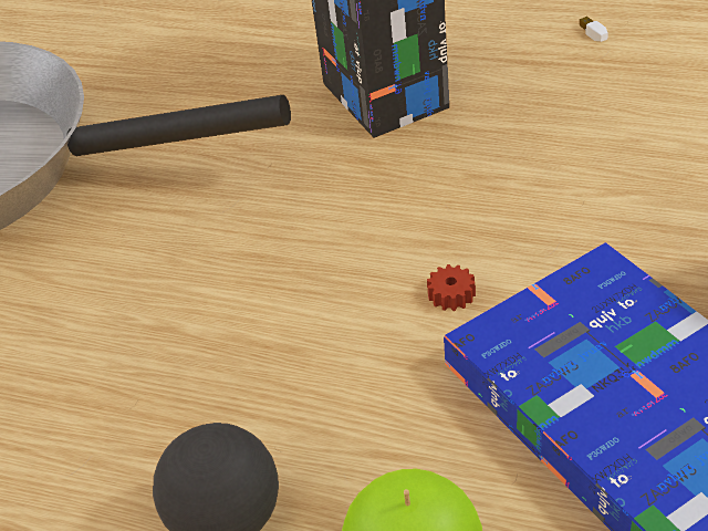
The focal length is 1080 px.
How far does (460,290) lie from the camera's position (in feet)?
2.26

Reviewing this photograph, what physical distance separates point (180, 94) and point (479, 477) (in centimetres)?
45.5

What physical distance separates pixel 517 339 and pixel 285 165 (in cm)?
26.6

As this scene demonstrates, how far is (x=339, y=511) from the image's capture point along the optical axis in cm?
59.4

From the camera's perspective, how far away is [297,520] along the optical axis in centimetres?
59.3

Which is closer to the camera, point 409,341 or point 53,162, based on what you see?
point 409,341

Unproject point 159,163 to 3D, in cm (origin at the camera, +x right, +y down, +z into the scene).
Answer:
(-15.1, -8.0, 83.9)

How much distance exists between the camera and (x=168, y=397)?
0.67m

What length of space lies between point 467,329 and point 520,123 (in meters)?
0.24

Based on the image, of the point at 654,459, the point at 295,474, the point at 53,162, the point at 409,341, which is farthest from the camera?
the point at 53,162

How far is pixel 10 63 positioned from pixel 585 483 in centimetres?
60.6

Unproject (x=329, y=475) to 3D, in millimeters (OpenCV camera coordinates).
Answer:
(-14, 119, 612)

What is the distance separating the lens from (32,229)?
79.6cm

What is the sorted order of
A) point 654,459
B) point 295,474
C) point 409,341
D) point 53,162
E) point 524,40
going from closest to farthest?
point 654,459
point 295,474
point 409,341
point 53,162
point 524,40

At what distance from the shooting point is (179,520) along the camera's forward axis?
54.6cm

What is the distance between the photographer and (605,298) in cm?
65.2

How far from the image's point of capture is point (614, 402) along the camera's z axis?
23.42 inches

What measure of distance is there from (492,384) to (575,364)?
4.9 cm

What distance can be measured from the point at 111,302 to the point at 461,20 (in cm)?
41.1

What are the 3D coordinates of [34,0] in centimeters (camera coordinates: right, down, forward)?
(-31.0, -25.8, 104.6)

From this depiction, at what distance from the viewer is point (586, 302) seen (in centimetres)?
65.1

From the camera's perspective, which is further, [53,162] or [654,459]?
[53,162]

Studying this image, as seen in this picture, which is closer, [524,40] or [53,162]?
[53,162]
